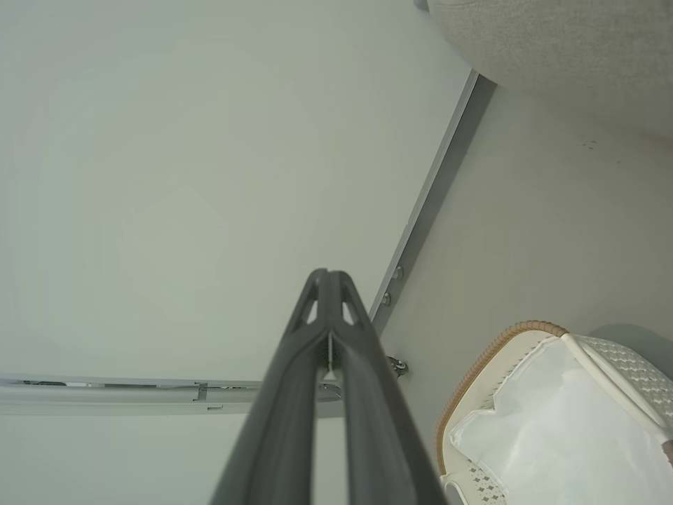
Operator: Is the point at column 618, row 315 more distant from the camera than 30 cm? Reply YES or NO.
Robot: YES.
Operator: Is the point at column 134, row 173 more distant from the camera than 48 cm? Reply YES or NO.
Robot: YES.
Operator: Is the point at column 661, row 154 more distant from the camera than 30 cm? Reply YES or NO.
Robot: YES.
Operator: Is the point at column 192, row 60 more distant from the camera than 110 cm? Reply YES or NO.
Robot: NO.
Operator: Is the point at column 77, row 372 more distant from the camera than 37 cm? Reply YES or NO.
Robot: YES.
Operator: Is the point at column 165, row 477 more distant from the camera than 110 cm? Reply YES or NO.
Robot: NO.
